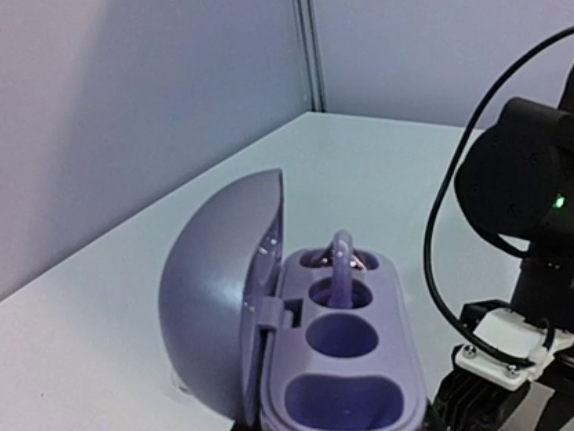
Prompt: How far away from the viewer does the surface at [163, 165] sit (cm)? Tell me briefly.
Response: 73.2 centimetres.

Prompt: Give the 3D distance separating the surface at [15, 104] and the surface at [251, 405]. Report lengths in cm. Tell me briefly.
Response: Straight line: 57.6 centimetres.

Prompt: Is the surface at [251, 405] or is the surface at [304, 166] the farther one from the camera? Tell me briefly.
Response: The surface at [304, 166] is farther.

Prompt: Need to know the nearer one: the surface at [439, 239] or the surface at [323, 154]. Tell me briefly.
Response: The surface at [439, 239], I think.

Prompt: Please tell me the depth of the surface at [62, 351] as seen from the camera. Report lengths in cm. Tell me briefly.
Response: Close to 44.9 centimetres.

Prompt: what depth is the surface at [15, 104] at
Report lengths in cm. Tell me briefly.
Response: Approximately 51.4 centimetres.

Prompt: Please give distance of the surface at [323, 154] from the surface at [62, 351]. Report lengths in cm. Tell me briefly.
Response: About 51.2 centimetres, straight-line.

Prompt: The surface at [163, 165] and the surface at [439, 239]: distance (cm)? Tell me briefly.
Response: My estimate is 44.3 centimetres.

